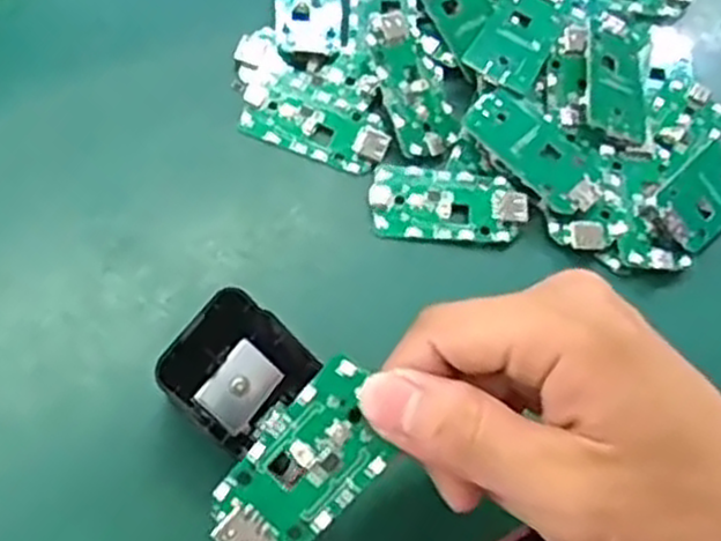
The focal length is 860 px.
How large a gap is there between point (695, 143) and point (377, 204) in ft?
0.494

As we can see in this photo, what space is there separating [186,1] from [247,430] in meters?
0.206

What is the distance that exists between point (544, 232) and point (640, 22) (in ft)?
0.420

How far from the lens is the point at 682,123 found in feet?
1.325

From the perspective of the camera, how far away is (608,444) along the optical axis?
0.232m

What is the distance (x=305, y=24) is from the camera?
38.1 centimetres

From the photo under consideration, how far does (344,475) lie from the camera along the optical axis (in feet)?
0.839

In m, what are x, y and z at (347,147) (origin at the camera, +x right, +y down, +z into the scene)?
(-0.006, -0.053, 0.370)

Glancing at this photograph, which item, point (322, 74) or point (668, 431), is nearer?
point (668, 431)

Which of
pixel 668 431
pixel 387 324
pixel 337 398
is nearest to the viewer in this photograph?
pixel 668 431

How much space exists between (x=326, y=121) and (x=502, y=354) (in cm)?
16.4

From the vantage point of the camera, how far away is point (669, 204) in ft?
1.233

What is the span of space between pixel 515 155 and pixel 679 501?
0.175 metres

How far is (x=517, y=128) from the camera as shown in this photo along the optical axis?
374mm

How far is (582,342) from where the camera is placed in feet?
0.762

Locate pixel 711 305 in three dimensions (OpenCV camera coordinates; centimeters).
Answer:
(27.3, 2.5, 71.7)

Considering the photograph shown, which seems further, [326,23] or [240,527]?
[326,23]

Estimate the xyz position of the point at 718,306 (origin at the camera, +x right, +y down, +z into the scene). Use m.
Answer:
(0.278, 0.026, 0.715)

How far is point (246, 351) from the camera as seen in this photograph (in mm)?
306

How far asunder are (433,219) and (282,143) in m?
0.072

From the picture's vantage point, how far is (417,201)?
1.194 feet

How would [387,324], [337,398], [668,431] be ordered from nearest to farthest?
1. [668,431]
2. [337,398]
3. [387,324]
